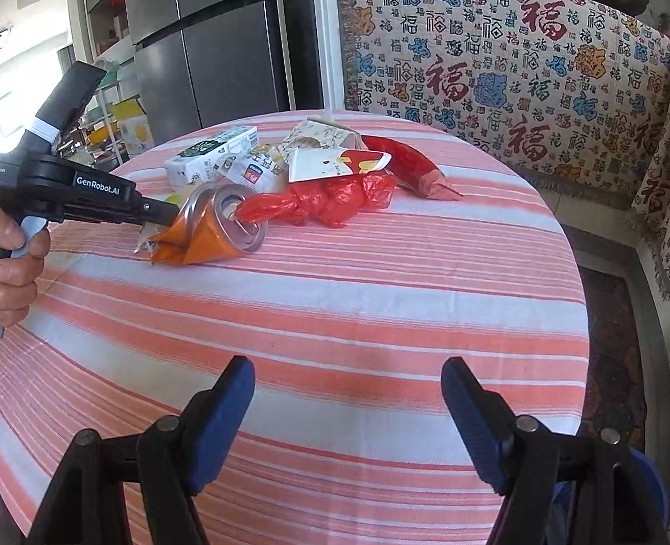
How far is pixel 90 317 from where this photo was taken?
7.65 inches

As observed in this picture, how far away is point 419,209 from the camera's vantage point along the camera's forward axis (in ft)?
0.866

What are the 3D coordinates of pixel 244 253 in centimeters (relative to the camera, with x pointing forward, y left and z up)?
(22.2, 6.5, 1.4)

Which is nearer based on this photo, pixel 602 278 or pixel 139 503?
pixel 139 503

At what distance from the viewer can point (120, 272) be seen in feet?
0.756

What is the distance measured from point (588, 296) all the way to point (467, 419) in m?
0.931

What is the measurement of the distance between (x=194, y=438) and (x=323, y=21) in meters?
0.942

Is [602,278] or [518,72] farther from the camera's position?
[602,278]

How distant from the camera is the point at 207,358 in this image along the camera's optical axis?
169mm

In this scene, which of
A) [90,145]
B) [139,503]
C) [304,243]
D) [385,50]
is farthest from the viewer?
[90,145]

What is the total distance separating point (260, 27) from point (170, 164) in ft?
2.320

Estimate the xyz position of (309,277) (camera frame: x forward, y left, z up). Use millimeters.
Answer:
(212, 17, -3)

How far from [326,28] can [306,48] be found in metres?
0.089

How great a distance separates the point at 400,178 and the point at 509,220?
111 millimetres

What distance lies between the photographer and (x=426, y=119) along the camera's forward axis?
793 millimetres

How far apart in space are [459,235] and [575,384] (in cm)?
14.3

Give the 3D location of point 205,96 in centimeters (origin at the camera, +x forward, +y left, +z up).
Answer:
(94.8, 47.4, 63.5)

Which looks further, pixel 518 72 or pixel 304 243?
pixel 518 72

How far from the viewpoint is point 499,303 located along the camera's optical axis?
0.182 metres

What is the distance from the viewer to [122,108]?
1250 millimetres

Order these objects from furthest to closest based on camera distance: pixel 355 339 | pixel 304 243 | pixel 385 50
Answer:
pixel 385 50 > pixel 304 243 > pixel 355 339

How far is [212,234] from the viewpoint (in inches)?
8.13

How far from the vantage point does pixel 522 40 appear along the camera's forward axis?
50.6cm
